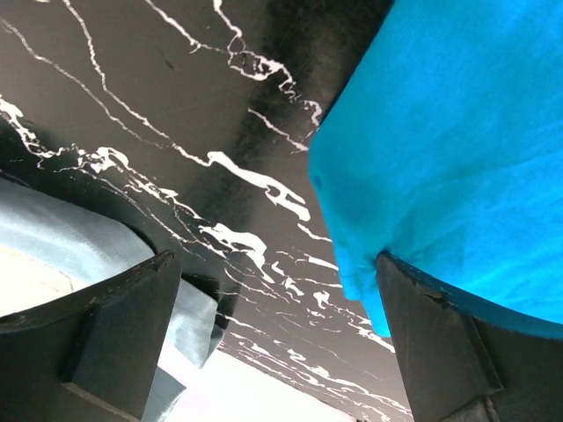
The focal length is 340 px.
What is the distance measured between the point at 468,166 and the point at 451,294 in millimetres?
40

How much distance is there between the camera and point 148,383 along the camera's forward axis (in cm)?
11.5

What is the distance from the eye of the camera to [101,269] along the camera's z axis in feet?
0.713

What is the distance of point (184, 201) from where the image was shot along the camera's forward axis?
178 millimetres

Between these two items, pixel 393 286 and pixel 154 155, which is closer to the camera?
pixel 393 286

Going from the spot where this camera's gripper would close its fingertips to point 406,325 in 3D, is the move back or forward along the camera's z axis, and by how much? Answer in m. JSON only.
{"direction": "back", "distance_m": 0.035}

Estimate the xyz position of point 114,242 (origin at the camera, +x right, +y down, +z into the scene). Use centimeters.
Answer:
(-10.6, 1.8, 21.6)

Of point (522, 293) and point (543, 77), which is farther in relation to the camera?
point (522, 293)

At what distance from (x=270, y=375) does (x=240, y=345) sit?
0.085 metres

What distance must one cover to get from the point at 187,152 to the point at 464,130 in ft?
0.348

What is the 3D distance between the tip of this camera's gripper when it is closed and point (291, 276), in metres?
0.056

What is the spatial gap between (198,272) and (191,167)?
108 millimetres

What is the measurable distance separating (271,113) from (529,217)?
9.2 cm

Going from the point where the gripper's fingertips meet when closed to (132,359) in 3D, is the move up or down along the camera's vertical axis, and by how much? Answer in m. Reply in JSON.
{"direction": "down", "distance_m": 0.024}

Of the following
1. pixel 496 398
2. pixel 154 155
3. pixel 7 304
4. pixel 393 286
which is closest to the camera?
pixel 496 398

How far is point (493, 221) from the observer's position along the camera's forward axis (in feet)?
0.385

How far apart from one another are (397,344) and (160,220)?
14.5cm

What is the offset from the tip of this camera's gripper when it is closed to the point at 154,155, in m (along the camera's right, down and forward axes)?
(-0.057, -0.046, 0.008)

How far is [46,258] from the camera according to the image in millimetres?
236

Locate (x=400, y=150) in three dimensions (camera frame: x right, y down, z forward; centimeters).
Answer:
(3.7, -2.0, 10.8)

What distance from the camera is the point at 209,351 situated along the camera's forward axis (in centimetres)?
27.9

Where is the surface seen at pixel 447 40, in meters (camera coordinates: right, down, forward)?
(0.040, -0.042, 0.082)

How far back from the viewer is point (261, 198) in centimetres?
15.5

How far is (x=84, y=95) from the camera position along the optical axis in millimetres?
142

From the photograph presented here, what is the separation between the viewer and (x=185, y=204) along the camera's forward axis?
180mm

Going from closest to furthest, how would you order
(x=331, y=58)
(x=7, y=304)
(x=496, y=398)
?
(x=496, y=398) < (x=331, y=58) < (x=7, y=304)

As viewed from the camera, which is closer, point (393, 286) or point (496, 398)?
point (496, 398)
